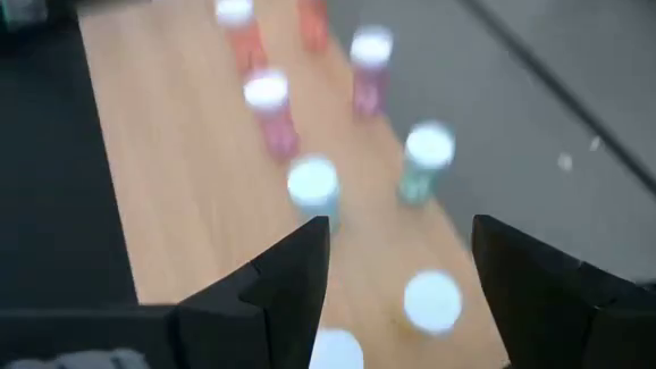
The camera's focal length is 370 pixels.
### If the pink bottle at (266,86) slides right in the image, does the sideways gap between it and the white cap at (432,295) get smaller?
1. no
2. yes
2

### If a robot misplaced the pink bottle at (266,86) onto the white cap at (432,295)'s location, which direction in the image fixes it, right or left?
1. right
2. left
2

